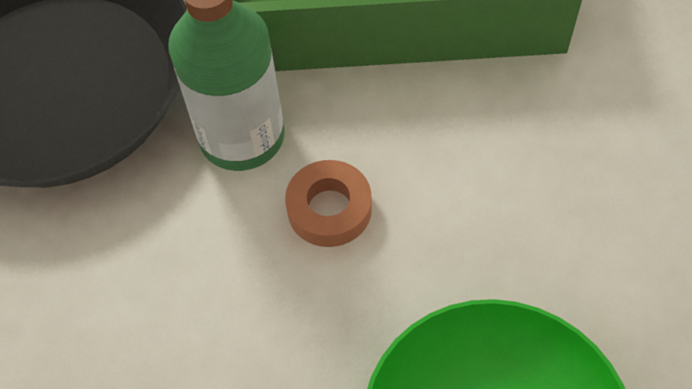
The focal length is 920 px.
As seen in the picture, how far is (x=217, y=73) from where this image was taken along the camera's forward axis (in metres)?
0.608

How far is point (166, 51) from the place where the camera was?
76.5 centimetres

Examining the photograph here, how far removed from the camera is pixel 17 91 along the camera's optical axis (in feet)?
2.467

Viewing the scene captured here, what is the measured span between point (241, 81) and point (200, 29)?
1.79 inches

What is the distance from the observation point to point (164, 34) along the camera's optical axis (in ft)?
2.515

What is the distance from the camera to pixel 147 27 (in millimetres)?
780

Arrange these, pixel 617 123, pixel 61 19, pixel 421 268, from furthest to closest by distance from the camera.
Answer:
pixel 61 19, pixel 617 123, pixel 421 268

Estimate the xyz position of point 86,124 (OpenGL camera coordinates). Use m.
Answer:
(-0.207, 0.056, -0.734)

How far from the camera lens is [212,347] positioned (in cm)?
64.3

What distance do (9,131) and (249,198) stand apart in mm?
204

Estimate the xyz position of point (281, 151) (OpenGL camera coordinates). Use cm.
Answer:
(-5.1, 3.3, -71.9)

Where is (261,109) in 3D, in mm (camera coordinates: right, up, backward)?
(-60, 61, -658)

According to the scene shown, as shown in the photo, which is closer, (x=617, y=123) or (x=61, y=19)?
(x=617, y=123)

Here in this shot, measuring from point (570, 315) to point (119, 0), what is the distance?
1.499 feet

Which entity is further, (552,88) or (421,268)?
(552,88)

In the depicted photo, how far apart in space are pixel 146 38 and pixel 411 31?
22.5 centimetres

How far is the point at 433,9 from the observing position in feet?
2.297

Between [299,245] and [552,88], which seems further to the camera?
[552,88]

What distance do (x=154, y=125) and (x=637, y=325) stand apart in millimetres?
380

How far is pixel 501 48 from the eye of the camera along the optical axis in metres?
0.746

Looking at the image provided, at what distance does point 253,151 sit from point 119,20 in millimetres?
193

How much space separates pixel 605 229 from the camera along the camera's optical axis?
67.7 cm

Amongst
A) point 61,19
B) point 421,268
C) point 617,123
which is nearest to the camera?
point 421,268
